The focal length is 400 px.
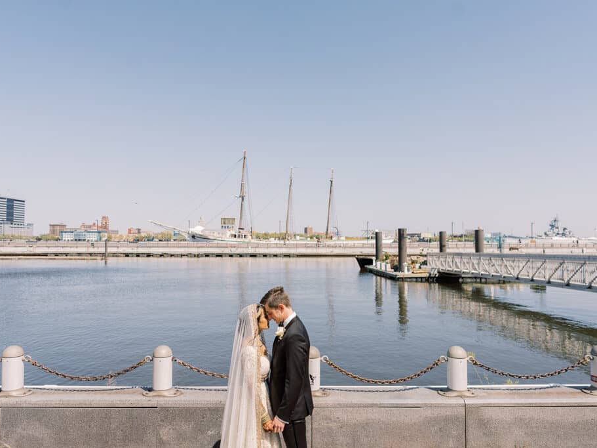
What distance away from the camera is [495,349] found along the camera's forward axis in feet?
61.4

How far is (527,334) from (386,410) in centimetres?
1955

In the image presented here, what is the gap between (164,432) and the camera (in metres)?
6.06

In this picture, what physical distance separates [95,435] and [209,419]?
1.77 metres

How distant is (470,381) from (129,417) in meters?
12.2

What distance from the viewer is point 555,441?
6.28m

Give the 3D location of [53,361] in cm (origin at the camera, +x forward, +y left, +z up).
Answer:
(1617, 1018, -570)

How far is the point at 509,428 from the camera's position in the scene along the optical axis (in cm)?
628

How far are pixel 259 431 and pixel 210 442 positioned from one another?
8.04 ft

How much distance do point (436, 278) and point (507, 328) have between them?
2540cm

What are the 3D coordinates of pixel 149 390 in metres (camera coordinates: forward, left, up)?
(6.53, 2.47, -2.77)

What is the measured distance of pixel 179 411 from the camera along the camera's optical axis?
6.08 m

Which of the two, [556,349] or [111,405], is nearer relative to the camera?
[111,405]

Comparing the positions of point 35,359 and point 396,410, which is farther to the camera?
point 35,359

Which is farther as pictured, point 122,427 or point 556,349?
point 556,349

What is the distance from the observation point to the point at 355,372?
15.0 metres

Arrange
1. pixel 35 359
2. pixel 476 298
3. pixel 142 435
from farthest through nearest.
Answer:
pixel 476 298, pixel 35 359, pixel 142 435

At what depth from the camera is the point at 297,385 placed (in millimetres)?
4196

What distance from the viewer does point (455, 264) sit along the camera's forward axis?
45725 millimetres

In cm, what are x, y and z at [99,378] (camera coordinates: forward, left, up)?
(637, 325, -251)

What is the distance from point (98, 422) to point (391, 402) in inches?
179

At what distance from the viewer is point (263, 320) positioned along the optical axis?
14.0 feet

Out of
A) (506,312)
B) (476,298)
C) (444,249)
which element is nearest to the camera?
(506,312)
